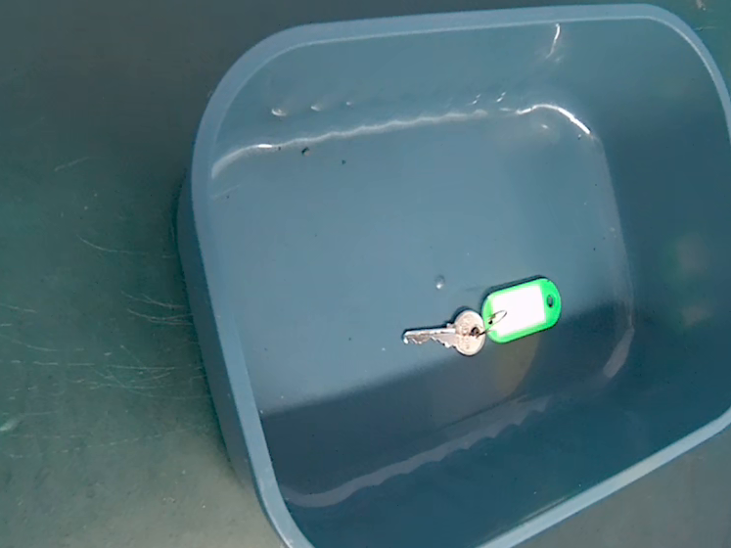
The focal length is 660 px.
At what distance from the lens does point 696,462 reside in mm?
370

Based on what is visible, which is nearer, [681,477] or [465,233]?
[465,233]

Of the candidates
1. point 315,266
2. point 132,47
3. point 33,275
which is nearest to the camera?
point 33,275

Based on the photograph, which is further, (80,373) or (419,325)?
(419,325)

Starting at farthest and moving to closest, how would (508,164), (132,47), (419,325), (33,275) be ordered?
(508,164), (419,325), (132,47), (33,275)

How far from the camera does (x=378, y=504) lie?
0.847 ft

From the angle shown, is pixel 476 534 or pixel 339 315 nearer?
pixel 476 534

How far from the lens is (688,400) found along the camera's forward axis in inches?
11.97

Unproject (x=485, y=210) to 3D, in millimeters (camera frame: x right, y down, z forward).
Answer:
(54, -26, 304)

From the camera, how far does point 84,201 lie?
0.22m

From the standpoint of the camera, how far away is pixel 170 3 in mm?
240

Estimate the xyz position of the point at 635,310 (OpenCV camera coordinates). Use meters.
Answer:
(0.134, 0.018, 0.338)

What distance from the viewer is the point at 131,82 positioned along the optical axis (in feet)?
0.76

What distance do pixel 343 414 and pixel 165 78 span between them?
138mm

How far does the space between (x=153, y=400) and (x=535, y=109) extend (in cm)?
21.6

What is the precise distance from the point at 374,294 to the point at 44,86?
0.14 metres

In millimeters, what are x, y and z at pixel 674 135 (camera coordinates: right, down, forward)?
(138, -57, 305)

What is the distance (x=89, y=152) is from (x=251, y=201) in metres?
0.06

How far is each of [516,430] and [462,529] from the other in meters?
0.08

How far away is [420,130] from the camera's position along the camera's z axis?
0.29 metres

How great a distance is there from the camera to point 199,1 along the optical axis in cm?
24.5

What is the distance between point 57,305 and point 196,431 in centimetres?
6.3

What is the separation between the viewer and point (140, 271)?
8.97 inches
